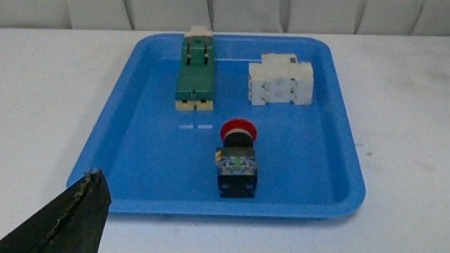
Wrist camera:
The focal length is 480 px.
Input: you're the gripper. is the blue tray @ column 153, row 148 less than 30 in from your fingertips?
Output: Yes.
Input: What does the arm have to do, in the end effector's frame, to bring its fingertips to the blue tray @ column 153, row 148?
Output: 4.5 in left, 10.2 in down, 13.2 in forward.
